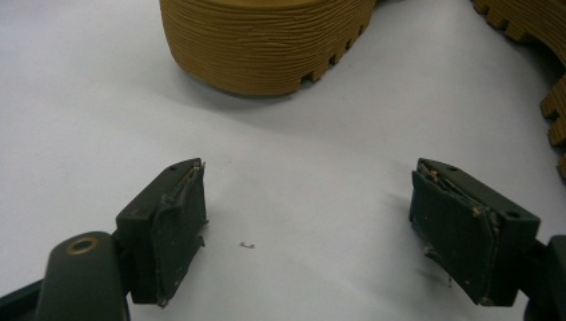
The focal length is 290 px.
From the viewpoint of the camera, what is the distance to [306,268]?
96mm

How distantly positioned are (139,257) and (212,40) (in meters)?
0.089

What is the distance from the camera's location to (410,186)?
0.371 feet

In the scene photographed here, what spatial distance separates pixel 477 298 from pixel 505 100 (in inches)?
4.56

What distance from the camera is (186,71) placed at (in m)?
0.140

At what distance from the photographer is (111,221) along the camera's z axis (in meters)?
0.105

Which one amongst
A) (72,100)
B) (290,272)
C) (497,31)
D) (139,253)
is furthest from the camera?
(497,31)

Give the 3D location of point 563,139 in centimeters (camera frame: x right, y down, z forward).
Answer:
(11.4, -0.8, 11.6)

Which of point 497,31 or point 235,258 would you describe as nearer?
point 235,258

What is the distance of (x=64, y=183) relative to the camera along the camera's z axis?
115 mm

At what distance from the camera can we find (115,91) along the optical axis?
14.5cm

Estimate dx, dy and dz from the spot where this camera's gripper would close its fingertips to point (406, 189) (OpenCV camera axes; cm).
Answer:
(3.9, 0.5, 0.0)

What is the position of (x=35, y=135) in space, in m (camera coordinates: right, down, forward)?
(-0.111, -0.011, 0.129)

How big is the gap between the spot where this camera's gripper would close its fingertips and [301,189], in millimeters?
5

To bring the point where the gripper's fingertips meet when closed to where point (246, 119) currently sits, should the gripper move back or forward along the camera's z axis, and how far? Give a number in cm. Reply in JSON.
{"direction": "forward", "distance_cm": 2.1}

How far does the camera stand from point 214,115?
13.5 centimetres

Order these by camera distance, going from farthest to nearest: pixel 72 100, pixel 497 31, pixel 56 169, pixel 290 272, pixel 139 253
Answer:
pixel 497 31 > pixel 72 100 > pixel 56 169 > pixel 290 272 > pixel 139 253

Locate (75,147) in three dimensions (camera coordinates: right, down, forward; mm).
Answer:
(-90, -5, 125)

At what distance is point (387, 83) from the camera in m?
0.147

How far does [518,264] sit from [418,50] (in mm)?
135

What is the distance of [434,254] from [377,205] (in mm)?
25

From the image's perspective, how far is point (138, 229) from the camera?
60 mm

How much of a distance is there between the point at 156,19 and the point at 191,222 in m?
0.158

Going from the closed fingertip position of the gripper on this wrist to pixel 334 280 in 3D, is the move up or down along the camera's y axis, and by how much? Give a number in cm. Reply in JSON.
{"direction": "down", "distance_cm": 3.2}

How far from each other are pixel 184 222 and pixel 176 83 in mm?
96

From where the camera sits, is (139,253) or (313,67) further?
(313,67)
